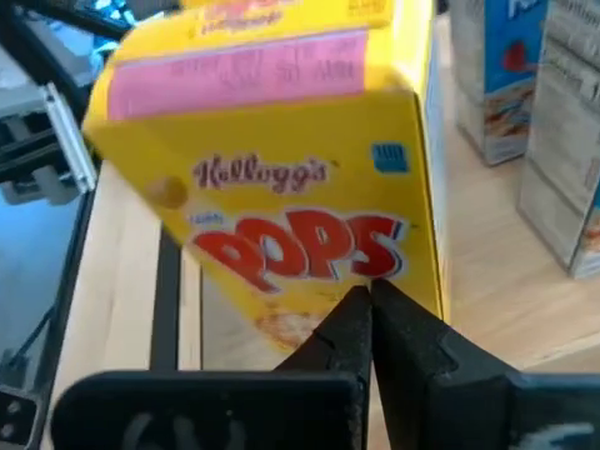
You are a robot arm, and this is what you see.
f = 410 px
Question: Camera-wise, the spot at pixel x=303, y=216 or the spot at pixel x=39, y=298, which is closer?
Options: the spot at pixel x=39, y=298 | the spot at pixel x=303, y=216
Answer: the spot at pixel x=303, y=216

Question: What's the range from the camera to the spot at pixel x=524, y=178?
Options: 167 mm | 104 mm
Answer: 167 mm

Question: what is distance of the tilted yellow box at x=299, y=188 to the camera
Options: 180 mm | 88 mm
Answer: 88 mm

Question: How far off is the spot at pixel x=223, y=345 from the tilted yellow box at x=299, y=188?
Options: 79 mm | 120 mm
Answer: 120 mm

